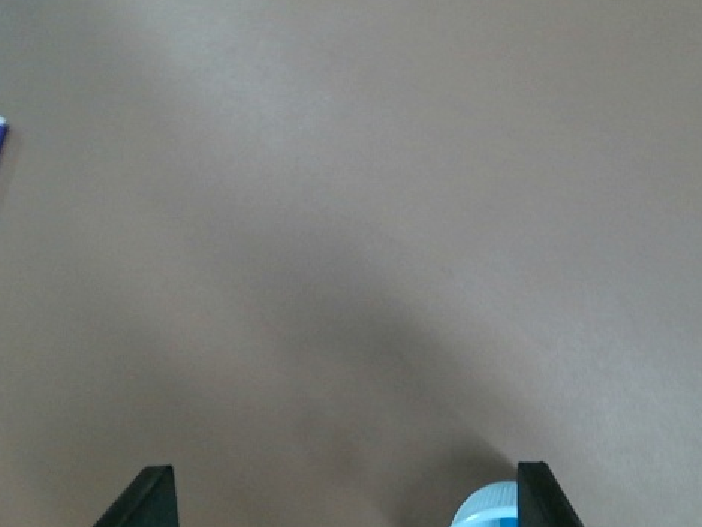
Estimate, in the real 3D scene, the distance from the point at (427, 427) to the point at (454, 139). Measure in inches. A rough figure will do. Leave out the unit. 8
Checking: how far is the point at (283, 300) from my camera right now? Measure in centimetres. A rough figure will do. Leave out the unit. 42
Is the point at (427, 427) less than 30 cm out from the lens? No.
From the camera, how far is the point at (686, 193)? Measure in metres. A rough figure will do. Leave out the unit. 0.35
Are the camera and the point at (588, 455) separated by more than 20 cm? Yes.
